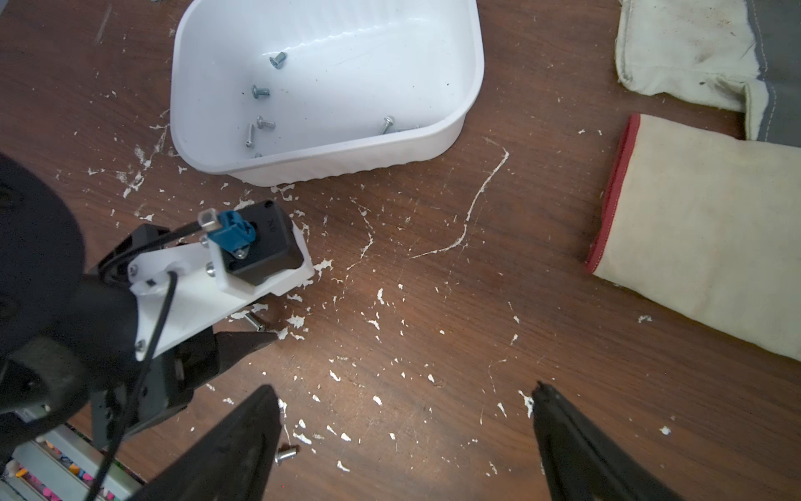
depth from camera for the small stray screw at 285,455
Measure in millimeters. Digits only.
230

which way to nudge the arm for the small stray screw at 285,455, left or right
left

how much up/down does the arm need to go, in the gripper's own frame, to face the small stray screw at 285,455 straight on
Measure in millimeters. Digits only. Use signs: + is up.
-160

